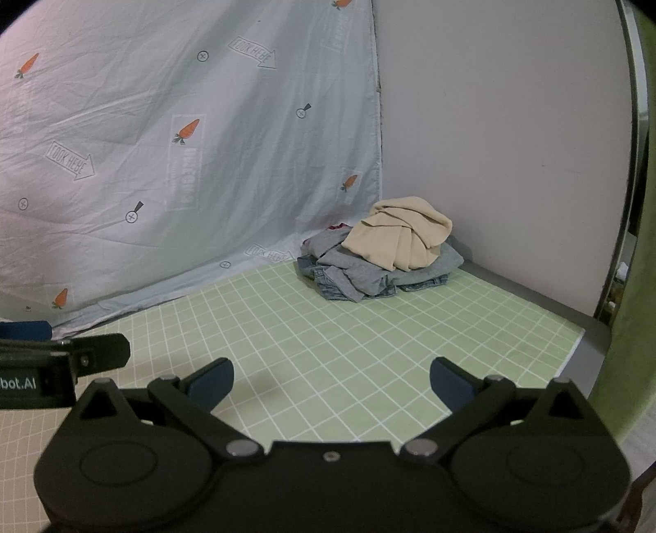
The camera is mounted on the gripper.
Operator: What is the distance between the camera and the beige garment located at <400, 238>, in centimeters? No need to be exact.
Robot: Approximately 63 centimeters.
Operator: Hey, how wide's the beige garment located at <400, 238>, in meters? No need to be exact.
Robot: Approximately 0.18 meters.
